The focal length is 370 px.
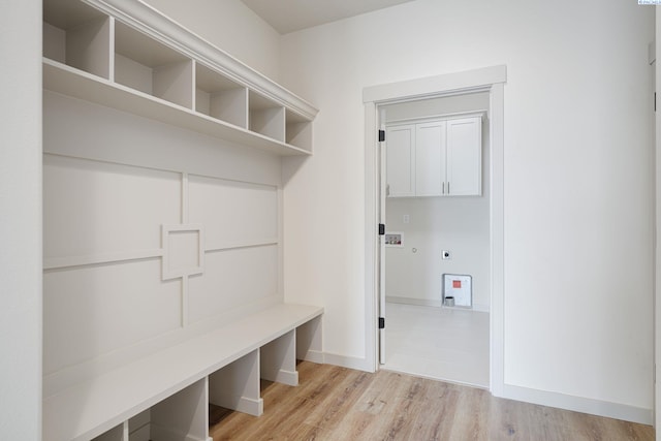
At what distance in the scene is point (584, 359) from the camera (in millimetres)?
2186

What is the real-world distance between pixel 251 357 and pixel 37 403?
1.15m

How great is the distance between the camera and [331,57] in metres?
2.92

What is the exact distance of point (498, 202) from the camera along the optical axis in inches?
93.4

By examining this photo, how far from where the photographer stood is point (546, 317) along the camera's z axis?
227 centimetres

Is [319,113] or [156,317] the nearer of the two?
[156,317]

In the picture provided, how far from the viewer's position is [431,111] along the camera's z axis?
454cm

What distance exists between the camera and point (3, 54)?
968 mm

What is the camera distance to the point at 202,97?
88.2 inches

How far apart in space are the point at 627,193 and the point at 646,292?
562 millimetres

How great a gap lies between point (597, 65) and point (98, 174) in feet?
8.98

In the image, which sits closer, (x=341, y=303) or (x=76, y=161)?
(x=76, y=161)

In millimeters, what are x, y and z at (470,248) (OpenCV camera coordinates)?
(1699, 339, 4473)

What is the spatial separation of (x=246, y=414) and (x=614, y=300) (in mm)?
2219

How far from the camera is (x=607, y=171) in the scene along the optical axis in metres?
2.13

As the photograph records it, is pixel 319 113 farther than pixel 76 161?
Yes

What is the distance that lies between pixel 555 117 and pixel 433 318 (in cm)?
254

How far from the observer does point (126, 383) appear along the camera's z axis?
5.12 ft

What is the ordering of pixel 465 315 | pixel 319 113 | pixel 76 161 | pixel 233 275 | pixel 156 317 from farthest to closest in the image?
pixel 465 315 > pixel 319 113 > pixel 233 275 > pixel 156 317 > pixel 76 161

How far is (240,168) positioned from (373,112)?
1.07 m

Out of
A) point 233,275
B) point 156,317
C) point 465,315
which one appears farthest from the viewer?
point 465,315

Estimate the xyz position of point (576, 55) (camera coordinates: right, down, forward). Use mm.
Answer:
(1469, -986, 2197)

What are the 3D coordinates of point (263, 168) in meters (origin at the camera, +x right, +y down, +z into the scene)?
(-0.51, -0.39, 2.80)
